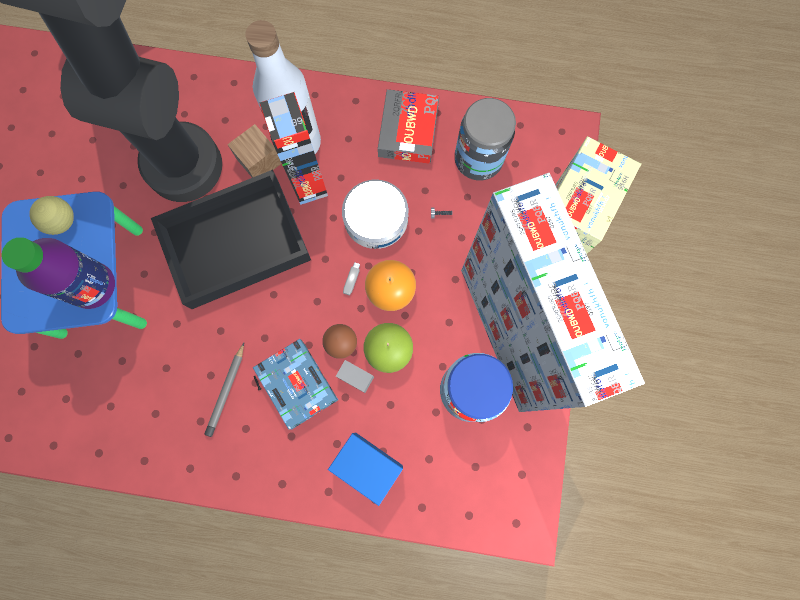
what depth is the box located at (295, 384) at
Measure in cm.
72.8 centimeters
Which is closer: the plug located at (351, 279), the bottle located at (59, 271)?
the bottle
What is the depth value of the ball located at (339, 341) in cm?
72.4 centimeters
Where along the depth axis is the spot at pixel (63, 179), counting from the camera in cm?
81.0 centimeters
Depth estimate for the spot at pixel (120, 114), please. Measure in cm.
60.2 centimeters
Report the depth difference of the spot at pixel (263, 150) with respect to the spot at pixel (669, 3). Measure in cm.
-105.0 centimeters
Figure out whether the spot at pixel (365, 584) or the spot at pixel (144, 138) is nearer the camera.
the spot at pixel (144, 138)
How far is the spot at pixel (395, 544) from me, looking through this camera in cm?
151.4 centimeters
